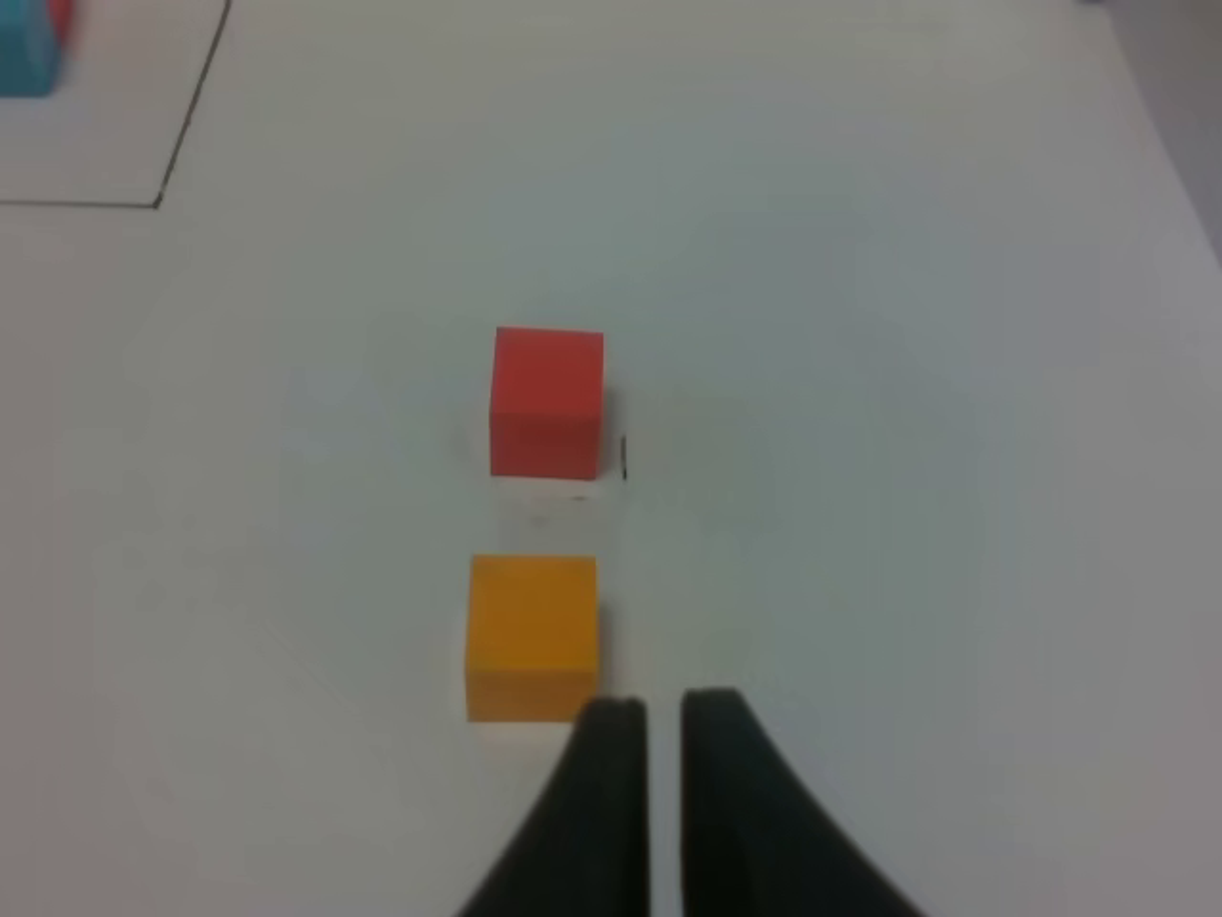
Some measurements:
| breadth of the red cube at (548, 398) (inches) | 1.5 |
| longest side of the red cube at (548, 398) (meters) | 0.055 |
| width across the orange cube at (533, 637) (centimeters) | 4.0 |
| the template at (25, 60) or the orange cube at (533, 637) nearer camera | orange cube |
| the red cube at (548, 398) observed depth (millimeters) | 411 |
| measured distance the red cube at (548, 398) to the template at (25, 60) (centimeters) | 31.6 |
